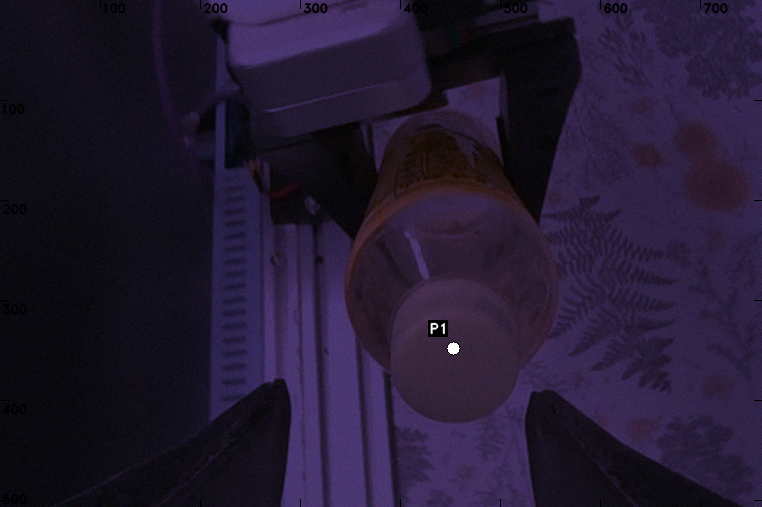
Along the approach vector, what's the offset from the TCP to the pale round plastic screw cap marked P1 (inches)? 0.4
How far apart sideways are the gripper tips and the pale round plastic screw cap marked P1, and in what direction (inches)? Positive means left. -0.4
